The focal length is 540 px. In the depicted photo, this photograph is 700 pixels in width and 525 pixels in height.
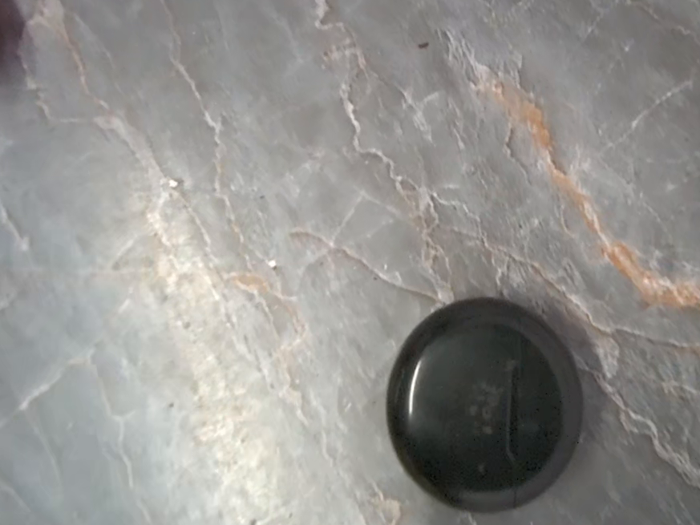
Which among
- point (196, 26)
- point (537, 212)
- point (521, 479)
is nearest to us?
point (521, 479)

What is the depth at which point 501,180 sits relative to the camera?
5.71 inches

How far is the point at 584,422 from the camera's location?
5.42 inches

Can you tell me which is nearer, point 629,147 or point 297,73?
point 629,147

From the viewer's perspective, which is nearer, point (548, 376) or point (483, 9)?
point (548, 376)

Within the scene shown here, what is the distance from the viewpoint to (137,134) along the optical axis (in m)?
0.166

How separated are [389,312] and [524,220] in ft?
0.146

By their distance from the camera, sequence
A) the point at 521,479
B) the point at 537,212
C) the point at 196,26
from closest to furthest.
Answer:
the point at 521,479
the point at 537,212
the point at 196,26

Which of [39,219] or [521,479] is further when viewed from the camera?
[39,219]

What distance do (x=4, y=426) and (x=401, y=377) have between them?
10.8cm

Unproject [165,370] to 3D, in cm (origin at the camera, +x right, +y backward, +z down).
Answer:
(-4.6, -16.1, 2.7)

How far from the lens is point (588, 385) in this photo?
0.138 meters

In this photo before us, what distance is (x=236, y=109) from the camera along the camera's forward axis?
6.34 inches

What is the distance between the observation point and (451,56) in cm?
14.9

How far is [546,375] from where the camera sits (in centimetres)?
12.2

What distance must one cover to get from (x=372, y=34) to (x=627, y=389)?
11.7cm

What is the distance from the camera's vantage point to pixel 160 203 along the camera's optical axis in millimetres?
164

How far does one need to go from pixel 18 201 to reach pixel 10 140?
0.016 meters

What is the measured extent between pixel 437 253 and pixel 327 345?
0.125 ft

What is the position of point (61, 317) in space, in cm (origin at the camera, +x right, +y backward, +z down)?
(-7.3, -16.8, 1.3)

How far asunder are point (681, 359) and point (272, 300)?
0.114 meters

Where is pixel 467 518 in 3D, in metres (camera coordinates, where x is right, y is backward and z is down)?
(0.032, -0.143, 0.065)

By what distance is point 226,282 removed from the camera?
0.522 feet
